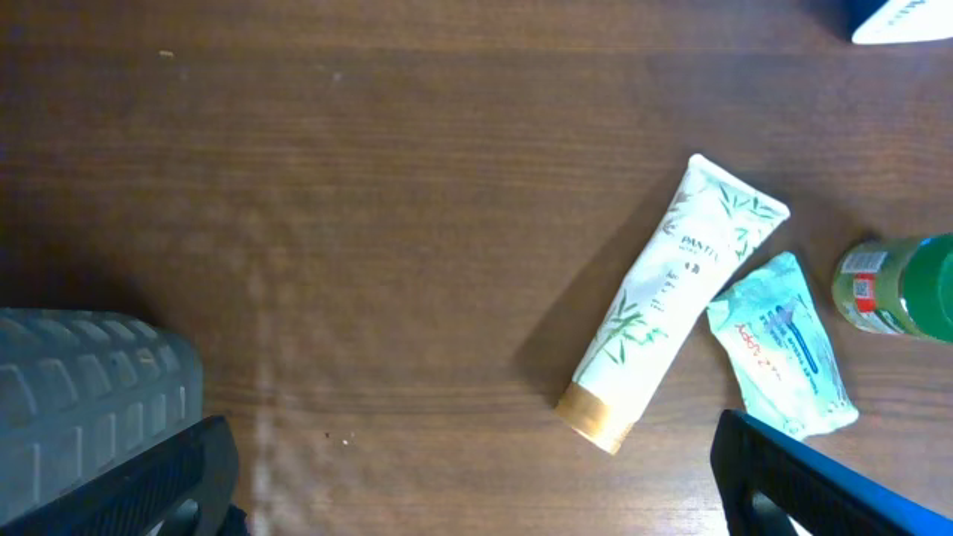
### how far ahead along the gripper direction is the tube at <722, 216>
Round it. Don't use digits.
twenty-four centimetres

### How far sideways must you move the gripper to be aligned with the barcode at <861, 262>? Round it. Don't use digits.
right twenty-six centimetres

### What's the left-right separation from the fingertips to the tube at <722, 216>? Round it. Don't use digits.
right seventeen centimetres

